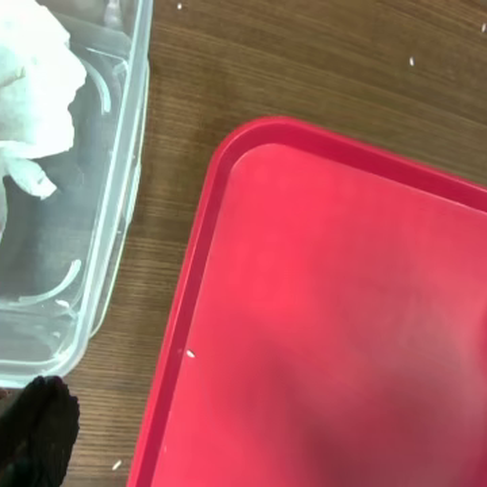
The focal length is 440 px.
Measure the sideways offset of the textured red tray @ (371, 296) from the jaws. About 0.061 meters to the right.
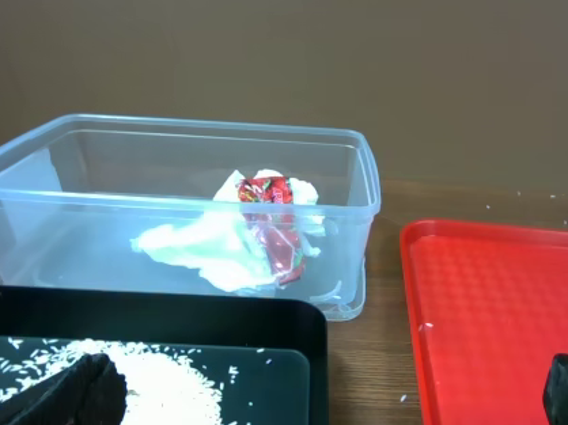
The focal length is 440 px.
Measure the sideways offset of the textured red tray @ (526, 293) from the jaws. About 0.179 meters to the right.
